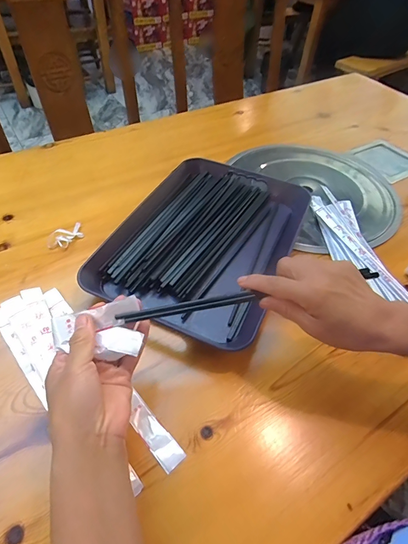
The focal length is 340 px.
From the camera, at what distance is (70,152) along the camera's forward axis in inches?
26.94

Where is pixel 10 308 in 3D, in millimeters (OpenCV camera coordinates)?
(-242, 45, 421)

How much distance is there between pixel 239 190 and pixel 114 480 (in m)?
0.480

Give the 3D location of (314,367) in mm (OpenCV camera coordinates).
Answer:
(130, 112, 396)

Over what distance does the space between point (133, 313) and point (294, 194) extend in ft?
1.244

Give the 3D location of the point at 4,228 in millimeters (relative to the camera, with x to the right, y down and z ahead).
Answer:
(-319, -70, 536)

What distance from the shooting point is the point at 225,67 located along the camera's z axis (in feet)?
3.405

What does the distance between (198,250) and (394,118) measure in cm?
95.9

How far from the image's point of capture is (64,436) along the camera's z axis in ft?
0.814

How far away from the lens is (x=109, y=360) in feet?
1.033

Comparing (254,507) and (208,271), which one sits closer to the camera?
(254,507)

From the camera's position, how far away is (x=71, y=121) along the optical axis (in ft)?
2.844

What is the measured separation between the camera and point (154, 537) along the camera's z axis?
28.2cm

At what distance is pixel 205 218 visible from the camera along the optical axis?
0.559 metres

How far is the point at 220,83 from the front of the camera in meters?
1.087

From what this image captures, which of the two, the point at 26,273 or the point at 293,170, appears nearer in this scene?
the point at 26,273

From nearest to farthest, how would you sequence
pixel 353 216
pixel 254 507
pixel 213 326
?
1. pixel 254 507
2. pixel 213 326
3. pixel 353 216

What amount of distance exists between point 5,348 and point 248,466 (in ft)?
0.988

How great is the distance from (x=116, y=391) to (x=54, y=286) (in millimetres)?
218

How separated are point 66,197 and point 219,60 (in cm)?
73.9

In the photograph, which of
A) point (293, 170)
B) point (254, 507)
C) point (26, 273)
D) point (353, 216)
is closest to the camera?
point (254, 507)

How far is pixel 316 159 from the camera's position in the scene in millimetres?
707

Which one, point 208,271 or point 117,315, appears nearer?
point 117,315
